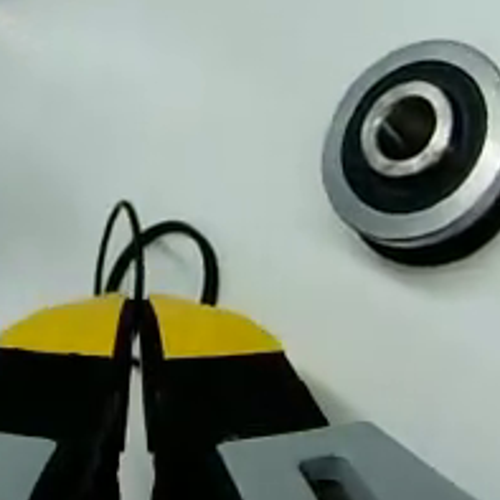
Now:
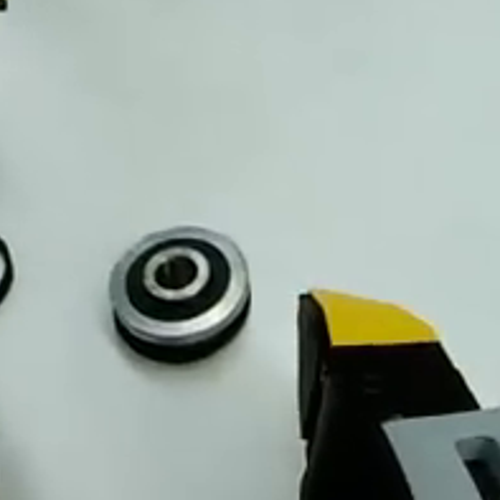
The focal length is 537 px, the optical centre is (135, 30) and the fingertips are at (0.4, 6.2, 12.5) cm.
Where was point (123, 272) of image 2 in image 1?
[336, 164]
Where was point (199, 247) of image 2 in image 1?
[418, 74]
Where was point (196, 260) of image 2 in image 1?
[425, 94]
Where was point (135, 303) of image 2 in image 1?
[376, 206]
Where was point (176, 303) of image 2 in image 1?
[426, 173]
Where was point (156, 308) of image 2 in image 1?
[407, 197]
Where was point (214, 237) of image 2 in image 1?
[430, 48]
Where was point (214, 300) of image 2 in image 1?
[477, 142]
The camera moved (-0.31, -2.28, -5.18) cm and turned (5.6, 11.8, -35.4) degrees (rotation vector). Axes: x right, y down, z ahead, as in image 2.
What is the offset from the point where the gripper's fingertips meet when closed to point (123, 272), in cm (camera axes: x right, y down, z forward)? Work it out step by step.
In image 1: (336, 164)
Lens distortion: too large to triangulate
Estimated depth ≈ 15.1 cm
Right of the camera ≈ -0.4 cm
Down from the camera ≈ 7.3 cm
From the fingertips = (right, down, depth) − fingertips = (-0.4, 7.3, 15.1) − (0.4, 6.2, 12.5) = (-0.8, 1.1, 2.6) cm
Would closing now pinch that exact spot? no
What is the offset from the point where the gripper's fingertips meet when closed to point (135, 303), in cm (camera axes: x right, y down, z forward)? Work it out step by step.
In image 1: (376, 206)
Lens distortion: too large to triangulate
Estimated depth ≈ 14.1 cm
Right of the camera ≈ 0.0 cm
Down from the camera ≈ 7.9 cm
From the fingertips = (right, down, depth) − fingertips = (0.0, 7.9, 14.1) − (0.4, 6.2, 12.5) = (-0.4, 1.7, 1.6) cm
Would closing now pinch that exact spot? no
